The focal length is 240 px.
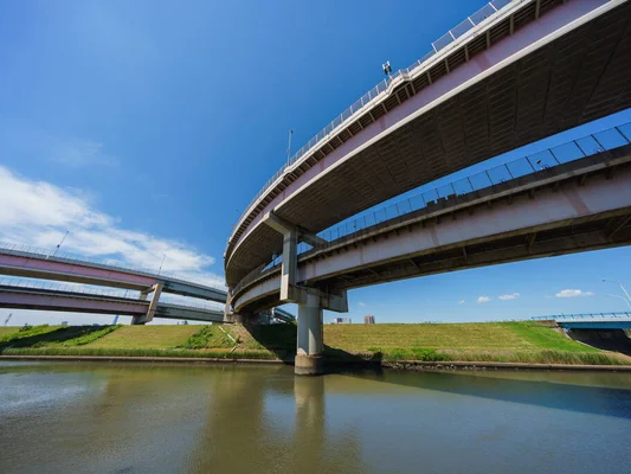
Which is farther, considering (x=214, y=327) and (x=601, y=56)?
(x=214, y=327)

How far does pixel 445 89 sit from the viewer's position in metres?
11.6

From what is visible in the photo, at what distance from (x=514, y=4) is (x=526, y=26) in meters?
1.00

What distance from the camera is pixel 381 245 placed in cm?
1727

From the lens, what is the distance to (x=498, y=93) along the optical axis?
11.2 metres

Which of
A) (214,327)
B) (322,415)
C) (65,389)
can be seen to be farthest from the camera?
(214,327)

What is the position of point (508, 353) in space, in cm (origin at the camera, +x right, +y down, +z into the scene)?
(1885, 1140, 2428)

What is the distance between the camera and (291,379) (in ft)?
58.4

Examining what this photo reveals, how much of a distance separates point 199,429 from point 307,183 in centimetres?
1468

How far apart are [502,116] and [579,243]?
306 inches

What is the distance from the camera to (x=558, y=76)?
1048 centimetres

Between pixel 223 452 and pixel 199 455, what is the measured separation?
0.59 metres

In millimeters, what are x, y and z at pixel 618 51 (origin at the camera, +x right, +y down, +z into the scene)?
(11492, -7042, 9508)

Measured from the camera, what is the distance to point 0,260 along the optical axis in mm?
36773

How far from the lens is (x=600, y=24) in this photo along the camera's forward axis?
343 inches

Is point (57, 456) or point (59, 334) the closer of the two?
point (57, 456)

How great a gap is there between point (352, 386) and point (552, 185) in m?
14.9

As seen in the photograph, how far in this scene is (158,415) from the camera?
9.35 meters

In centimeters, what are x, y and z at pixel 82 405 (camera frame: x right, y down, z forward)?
(-1028, 742, 1048)

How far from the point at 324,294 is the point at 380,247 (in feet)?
27.4

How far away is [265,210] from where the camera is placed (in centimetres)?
2232

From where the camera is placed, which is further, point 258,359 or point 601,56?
point 258,359

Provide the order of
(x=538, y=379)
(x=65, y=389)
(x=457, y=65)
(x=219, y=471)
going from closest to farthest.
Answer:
(x=219, y=471)
(x=457, y=65)
(x=65, y=389)
(x=538, y=379)
